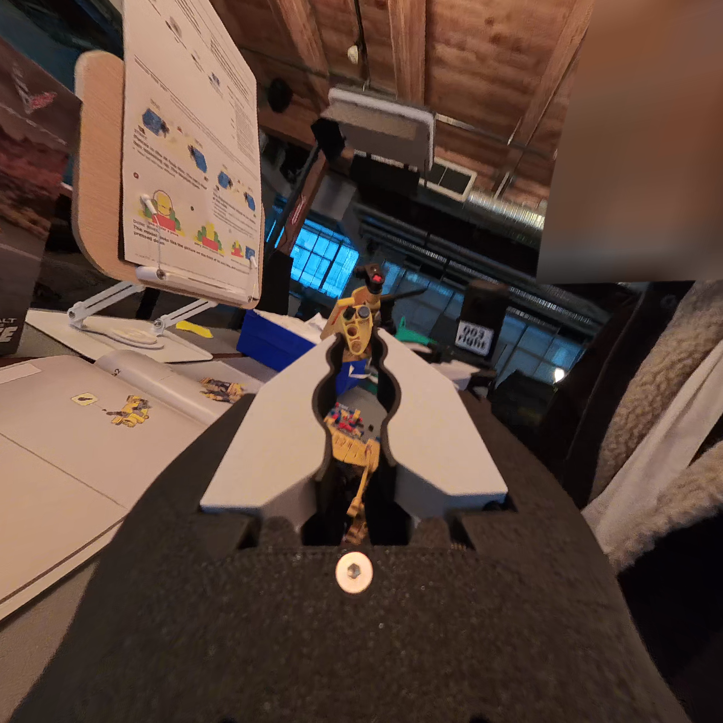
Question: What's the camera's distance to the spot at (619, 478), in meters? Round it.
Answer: 0.27 m.

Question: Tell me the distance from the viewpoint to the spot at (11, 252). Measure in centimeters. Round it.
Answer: 28 cm.

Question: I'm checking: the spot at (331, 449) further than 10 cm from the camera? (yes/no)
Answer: No.

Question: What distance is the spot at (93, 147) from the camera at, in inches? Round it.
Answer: 12 in.

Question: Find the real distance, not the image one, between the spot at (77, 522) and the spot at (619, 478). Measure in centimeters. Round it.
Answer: 41 cm.

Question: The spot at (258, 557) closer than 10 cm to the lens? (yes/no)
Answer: Yes.

